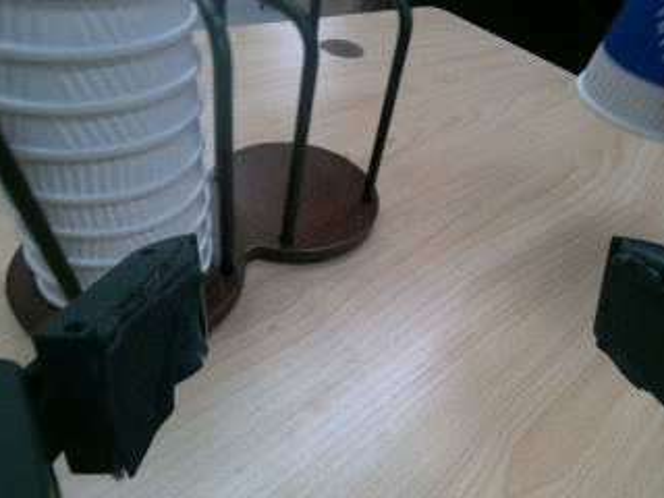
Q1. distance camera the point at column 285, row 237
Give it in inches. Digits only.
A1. 9.7

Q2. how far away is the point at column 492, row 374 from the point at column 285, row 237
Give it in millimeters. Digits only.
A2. 128

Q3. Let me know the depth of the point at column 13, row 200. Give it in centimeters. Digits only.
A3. 13.9

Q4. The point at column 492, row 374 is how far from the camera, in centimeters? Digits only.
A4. 21.8

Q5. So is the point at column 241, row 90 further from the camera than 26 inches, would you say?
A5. no

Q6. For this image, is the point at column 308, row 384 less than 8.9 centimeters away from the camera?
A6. no

